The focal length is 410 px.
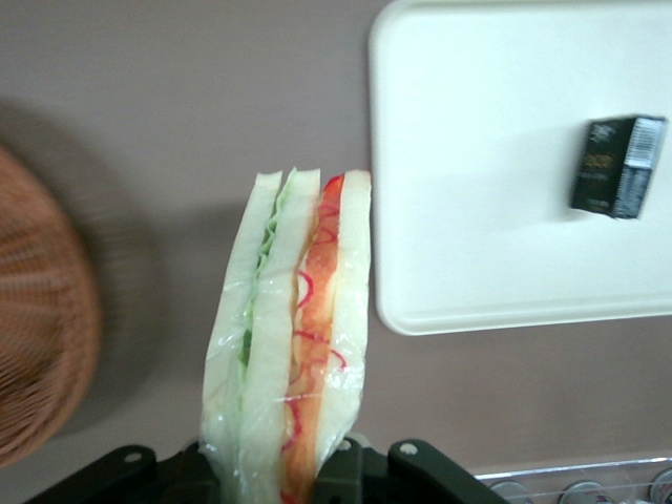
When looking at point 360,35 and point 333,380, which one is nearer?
point 333,380

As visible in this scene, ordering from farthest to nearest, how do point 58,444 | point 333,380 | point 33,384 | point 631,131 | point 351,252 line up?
point 58,444 → point 33,384 → point 631,131 → point 351,252 → point 333,380

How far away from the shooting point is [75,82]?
29.8 centimetres

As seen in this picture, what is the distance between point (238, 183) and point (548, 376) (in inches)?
13.38

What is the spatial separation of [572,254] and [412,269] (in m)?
0.147

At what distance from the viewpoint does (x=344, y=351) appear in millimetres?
116

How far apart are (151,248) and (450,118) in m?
0.264

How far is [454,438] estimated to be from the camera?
0.402 m

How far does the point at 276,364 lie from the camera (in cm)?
11.3

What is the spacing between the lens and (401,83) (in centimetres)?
31.5

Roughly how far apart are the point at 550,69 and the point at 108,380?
0.453 meters

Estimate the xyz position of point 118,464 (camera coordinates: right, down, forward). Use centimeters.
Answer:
(-5.5, 5.1, 10.0)

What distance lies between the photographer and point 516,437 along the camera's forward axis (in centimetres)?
40.8

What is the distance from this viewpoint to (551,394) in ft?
1.307

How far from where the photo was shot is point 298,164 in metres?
0.325

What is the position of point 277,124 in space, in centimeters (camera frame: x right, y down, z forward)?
(-4.8, -10.4, 31.7)

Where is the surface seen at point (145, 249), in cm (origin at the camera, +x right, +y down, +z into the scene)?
(-15.8, -0.6, 33.2)

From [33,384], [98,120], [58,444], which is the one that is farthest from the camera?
[58,444]

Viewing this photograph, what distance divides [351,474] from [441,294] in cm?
27.8

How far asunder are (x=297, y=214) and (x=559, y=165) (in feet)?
0.934

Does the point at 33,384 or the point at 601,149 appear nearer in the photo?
the point at 601,149

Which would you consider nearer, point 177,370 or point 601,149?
point 601,149

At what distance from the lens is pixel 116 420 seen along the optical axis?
0.367m
